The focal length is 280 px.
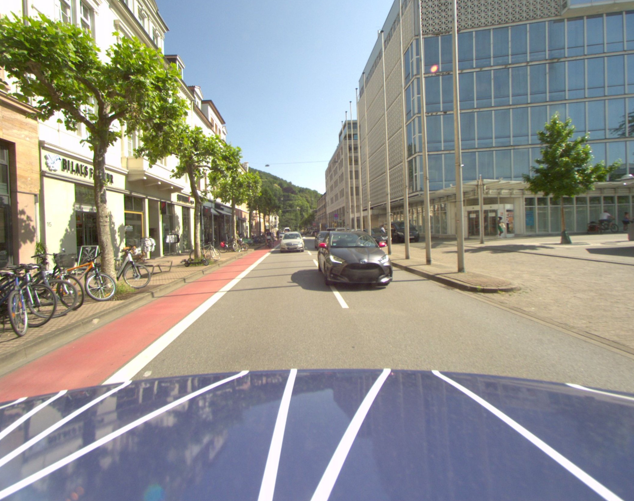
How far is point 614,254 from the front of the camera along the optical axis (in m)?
12.4

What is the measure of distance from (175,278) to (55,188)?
5.99 m

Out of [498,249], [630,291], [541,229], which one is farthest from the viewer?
[541,229]

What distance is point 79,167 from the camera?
35.5 feet

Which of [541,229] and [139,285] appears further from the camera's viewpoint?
[541,229]

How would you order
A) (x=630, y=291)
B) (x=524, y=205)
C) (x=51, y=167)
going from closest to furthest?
(x=630, y=291), (x=51, y=167), (x=524, y=205)

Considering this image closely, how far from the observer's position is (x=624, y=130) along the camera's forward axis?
94.0 feet

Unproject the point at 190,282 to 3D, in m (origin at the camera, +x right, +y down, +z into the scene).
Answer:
(-4.44, 1.11, 9.35)

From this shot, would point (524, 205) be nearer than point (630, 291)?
No

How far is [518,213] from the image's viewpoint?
79.4 feet

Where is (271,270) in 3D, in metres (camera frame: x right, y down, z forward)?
(-1.97, 0.82, 11.72)

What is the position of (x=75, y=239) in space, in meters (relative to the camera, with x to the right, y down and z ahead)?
(-10.21, -0.44, 10.80)

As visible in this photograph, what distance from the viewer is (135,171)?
1419 cm

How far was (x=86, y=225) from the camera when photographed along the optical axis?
40.4 feet

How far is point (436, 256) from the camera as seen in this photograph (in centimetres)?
1483

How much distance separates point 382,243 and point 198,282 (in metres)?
15.3

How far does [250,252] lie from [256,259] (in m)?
5.75

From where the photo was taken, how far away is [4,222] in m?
8.11

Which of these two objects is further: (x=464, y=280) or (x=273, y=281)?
(x=273, y=281)

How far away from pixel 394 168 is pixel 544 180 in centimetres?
2196

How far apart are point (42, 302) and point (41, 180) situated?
24.7ft

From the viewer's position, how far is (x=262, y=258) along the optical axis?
16.7m

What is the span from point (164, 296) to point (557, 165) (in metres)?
20.1
